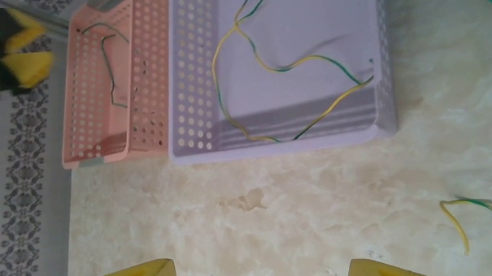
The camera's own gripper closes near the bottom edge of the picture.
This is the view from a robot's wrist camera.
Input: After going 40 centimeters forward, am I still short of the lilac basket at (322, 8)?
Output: No.
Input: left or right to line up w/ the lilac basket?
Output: right
